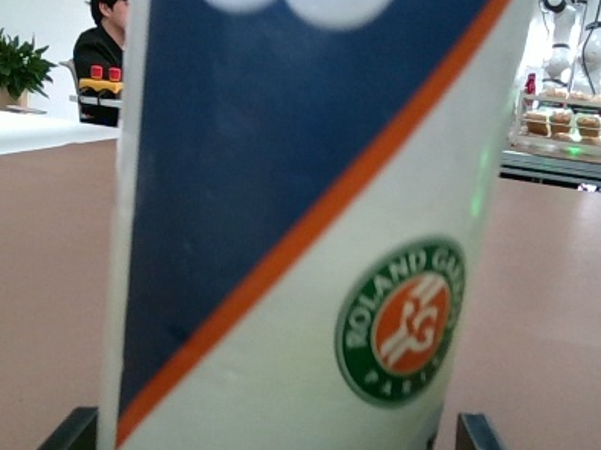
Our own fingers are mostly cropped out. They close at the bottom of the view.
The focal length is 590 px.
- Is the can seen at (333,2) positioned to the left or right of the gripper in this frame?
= right
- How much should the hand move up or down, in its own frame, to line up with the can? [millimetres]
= up 99
